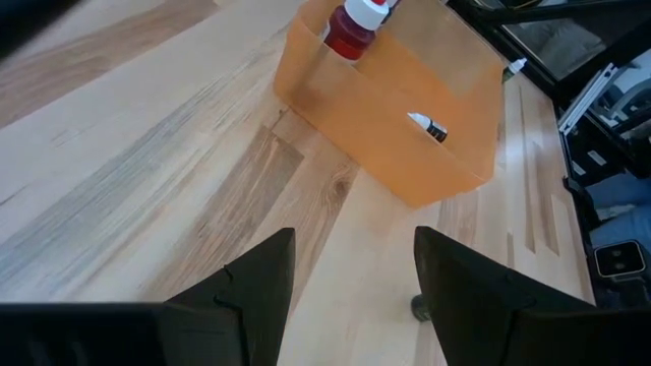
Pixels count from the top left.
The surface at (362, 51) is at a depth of 24 centimetres.
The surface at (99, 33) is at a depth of 21 centimetres.
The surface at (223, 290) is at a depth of 6 centimetres.
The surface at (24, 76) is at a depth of 18 centimetres.
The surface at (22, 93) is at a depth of 17 centimetres.
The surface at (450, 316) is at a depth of 8 centimetres.
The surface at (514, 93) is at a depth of 59 centimetres.
